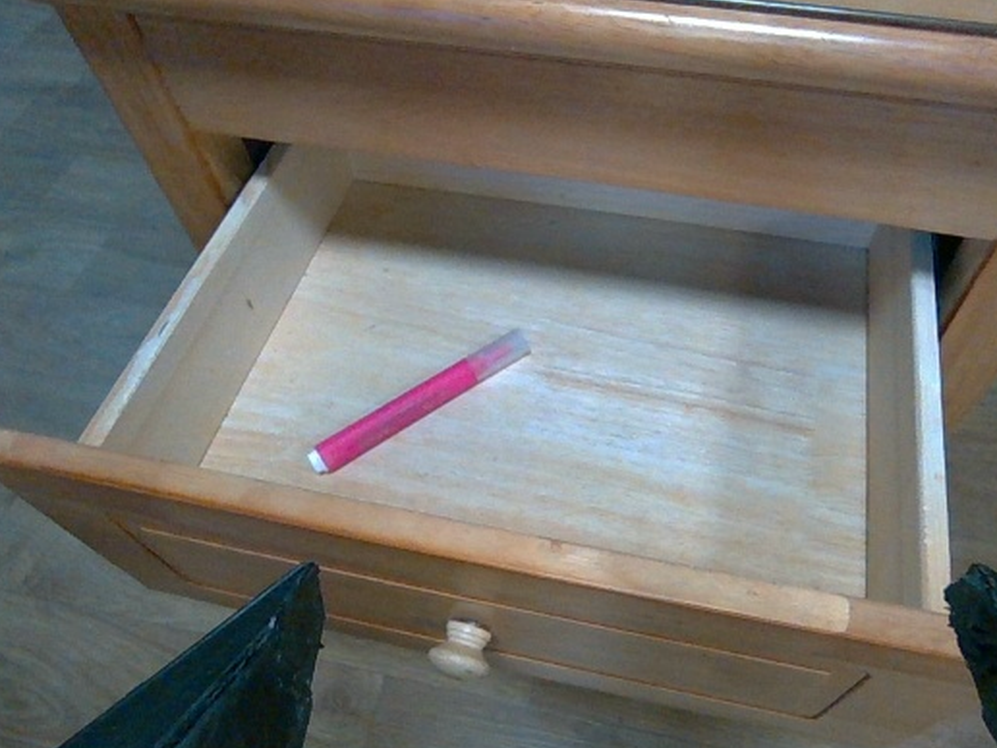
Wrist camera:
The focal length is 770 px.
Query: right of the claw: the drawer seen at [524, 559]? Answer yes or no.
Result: no
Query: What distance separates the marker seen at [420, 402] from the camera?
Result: 400mm from the camera.
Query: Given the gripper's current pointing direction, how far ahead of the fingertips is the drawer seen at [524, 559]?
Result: Roughly 117mm.
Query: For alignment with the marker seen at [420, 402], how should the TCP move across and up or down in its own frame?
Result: Move the gripper 82mm to the left and 128mm down.
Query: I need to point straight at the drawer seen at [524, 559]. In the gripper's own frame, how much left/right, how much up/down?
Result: Go 20mm to the left and 98mm down.
